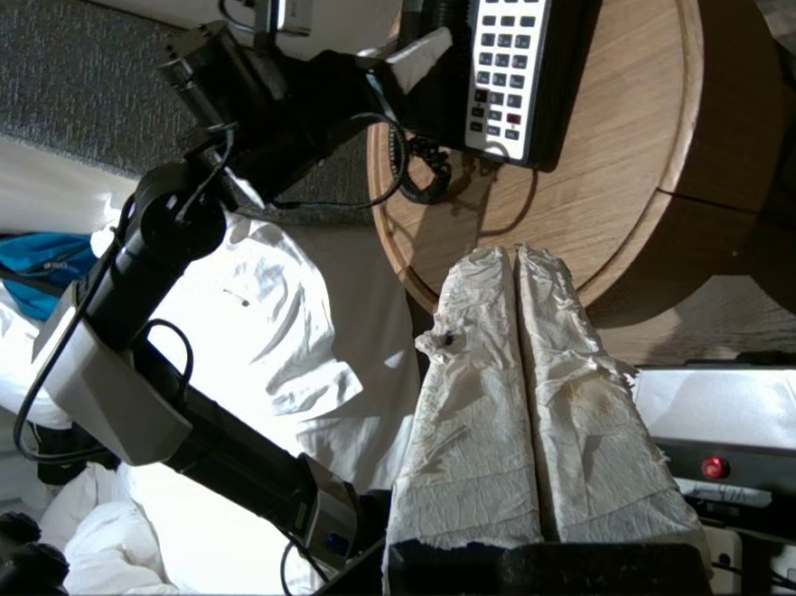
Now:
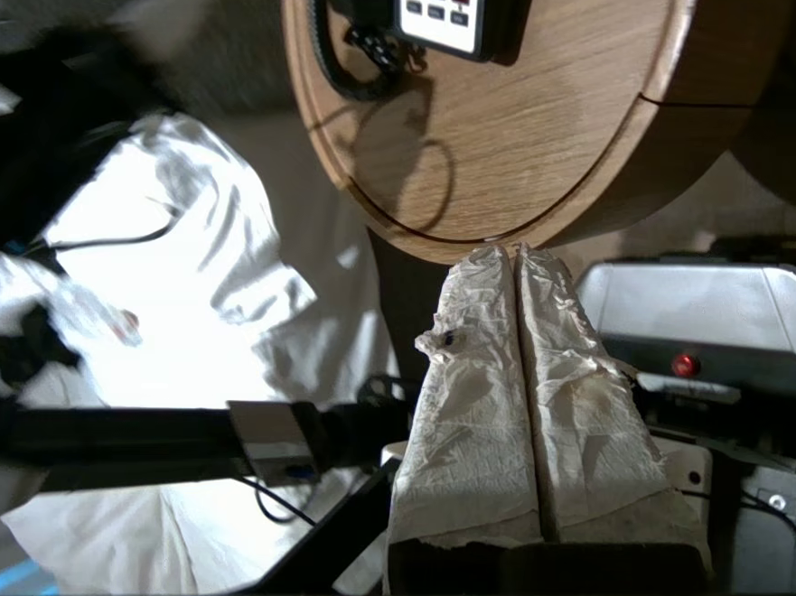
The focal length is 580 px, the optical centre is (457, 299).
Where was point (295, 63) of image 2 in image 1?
[373, 177]
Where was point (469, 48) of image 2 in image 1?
[518, 156]
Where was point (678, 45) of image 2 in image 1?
[685, 150]
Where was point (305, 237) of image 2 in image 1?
[358, 337]
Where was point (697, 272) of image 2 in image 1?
[722, 375]
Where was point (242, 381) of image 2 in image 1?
hidden
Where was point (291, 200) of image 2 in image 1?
[348, 302]
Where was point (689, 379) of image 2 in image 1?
[720, 483]
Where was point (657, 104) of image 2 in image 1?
[671, 194]
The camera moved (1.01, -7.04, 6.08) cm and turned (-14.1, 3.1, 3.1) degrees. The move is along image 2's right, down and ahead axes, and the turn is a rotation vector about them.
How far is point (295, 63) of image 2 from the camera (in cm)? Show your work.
In image 1: (373, 177)
Lens distortion: small
Corrected for the turn = (373, 177) rotated by (14.1, -3.1, -3.1) degrees = (320, 21)
Shift in y = 21 - 63 = -42 px
Pixels from centre = 21 - 299 = -278 px
Depth = (focal length * move down - pixels from centre * move ahead) / shift = (580 * (-7.04) - (-278) * 6.08) / (-42) = (-4083.2 - (-1690.24)) / (-42) = -2392.96 / (-42) = 57.0 cm
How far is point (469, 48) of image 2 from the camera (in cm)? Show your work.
In image 1: (518, 156)
Lens distortion: small
Corrected for the turn = (518, 156) rotated by (14.1, -3.1, -3.1) degrees = (478, -10)
Shift in y = -10 - 48 = -58 px
Pixels from centre = -10 - 299 = -309 px
Depth = (focal length * move down - pixels from centre * move ahead) / shift = (580 * (-7.04) - (-309) * 6.08) / (-58) = (-4083.2 - (-1878.72)) / (-58) = -2204.48 / (-58) = 38.0 cm
